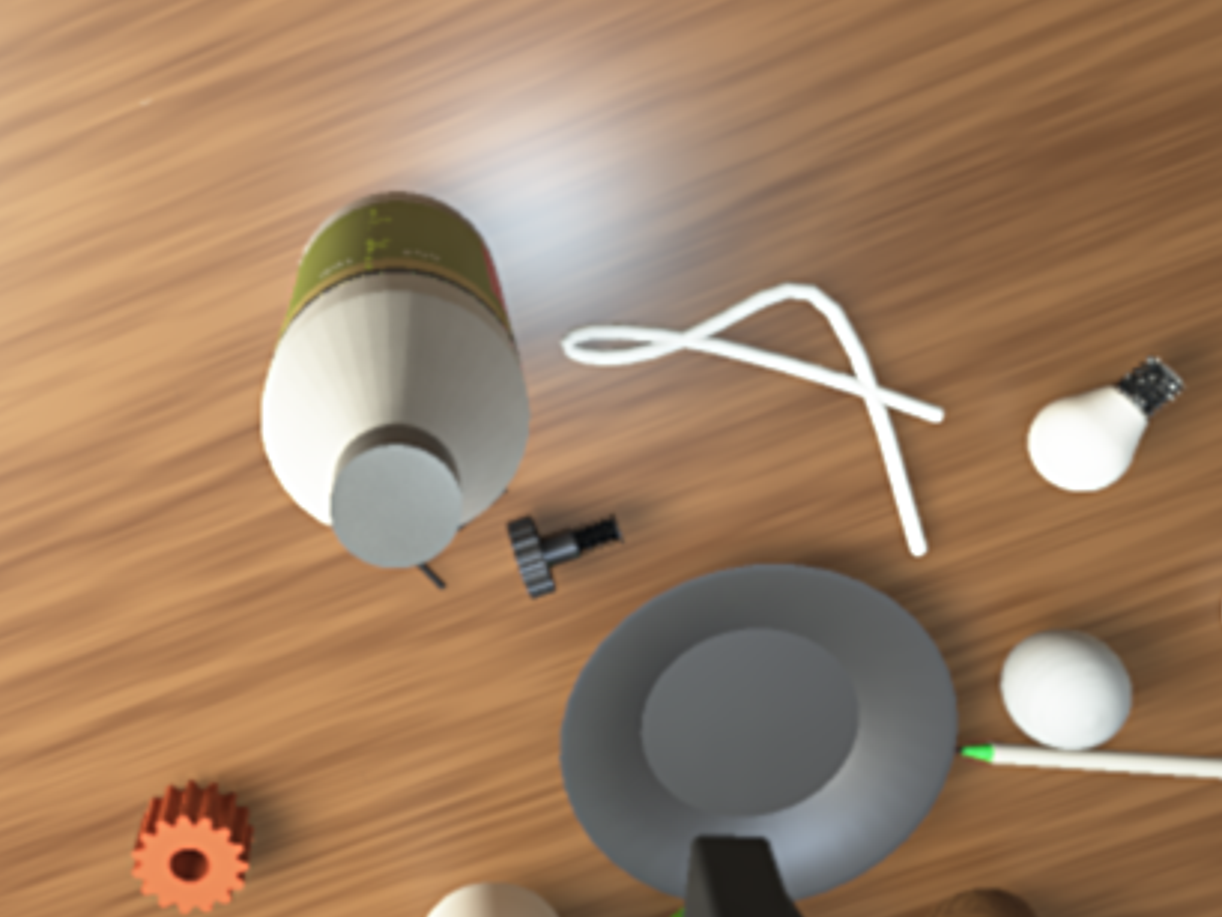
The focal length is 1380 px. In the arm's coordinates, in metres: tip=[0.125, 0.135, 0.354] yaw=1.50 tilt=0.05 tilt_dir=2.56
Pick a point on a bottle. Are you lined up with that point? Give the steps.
Bottle: at (395, 380)
Spot straight below the gripper: (374, 175)
Offset right in the picture ≈ 0.008 m
Offset up in the picture ≈ -0.020 m
Picture right, in the arm's axes = (cos(yaw), sin(yaw)) = (cos(1.50), sin(1.50)) = (0.071, 0.997)
Picture up, in the arm's axes = (-sin(yaw), cos(yaw)) = (-0.997, 0.071)
Move = offset right × picture right + offset up × picture up = 0.008 × (0.071, 0.997) + (-0.020) × (-0.997, 0.071) = (0.021, 0.007) m
New position = tip + move = (0.125, 0.135) + (0.021, 0.007) = (0.146, 0.142) m
Distance to move = √(0.021² + 0.007²) = 0.022 m
Lined up (within 0.02 m)? 0.022 ≥ 0.02, so no
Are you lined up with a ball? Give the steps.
Ball: at (1068, 688)
Spot straight below the gripper: (374, 175)
Offset right in the picture ≈ 0.246 m
Offset up in the picture ≈ -0.171 m
Picture right, in the arm's axes = (cos(yaw), sin(yaw)) = (cos(1.50), sin(1.50)) = (0.071, 0.997)
Picture up, in the arm's axes = (-sin(yaw), cos(yaw)) = (-0.997, 0.071)
Move = offset right × picture right + offset up × picture up = 0.246 × (0.071, 0.997) + (-0.171) × (-0.997, 0.071) = (0.188, 0.233) m
New position = tip + move = (0.125, 0.135) + (0.188, 0.233) = (0.313, 0.368) m
Distance to move = √(0.188² + 0.233²) = 0.299 m
Lined up (within 0.02 m)? 0.299 ≥ 0.02, so no
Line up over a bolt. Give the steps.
Bolt: at (554, 548)
Spot straight below the gripper: (374, 175)
Offset right in the picture ≈ 0.065 m
Offset up in the picture ≈ -0.129 m
Picture right, in the arm's axes = (cos(yaw), sin(yaw)) = (cos(1.50), sin(1.50)) = (0.071, 0.997)
Picture up, in the arm's axes = (-sin(yaw), cos(yaw)) = (-0.997, 0.071)
Move = offset right × picture right + offset up × picture up = 0.065 × (0.071, 0.997) + (-0.129) × (-0.997, 0.071) = (0.133, 0.056) m
New position = tip + move = (0.125, 0.135) + (0.133, 0.056) = (0.258, 0.191) m
Distance to move = √(0.133² + 0.056²) = 0.144 m
Lined up to begin with (within 0.02 m)? 0.144 ≥ 0.02, so no
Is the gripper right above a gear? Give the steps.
Gear: at (192, 846)
Spot straight below the gripper: (374, 175)
Offset right in the picture ≈ -0.066 m
Offset up in the picture ≈ -0.253 m
Picture right, in the arm's axes = (cos(yaw), sin(yaw)) = (cos(1.50), sin(1.50)) = (0.071, 0.997)
Picture up, in the arm's axes = (-sin(yaw), cos(yaw)) = (-0.997, 0.071)
Move = offset right × picture right + offset up × picture up = -0.066 × (0.071, 0.997) + (-0.253) × (-0.997, 0.071) = (0.248, -0.084) m
New position = tip + move = (0.125, 0.135) + (0.248, -0.084) = (0.373, 0.051) m
Distance to move = √(0.248² + (-0.084)²) = 0.262 m
Lined up (within 0.02 m)? 0.262 ≥ 0.02, so no
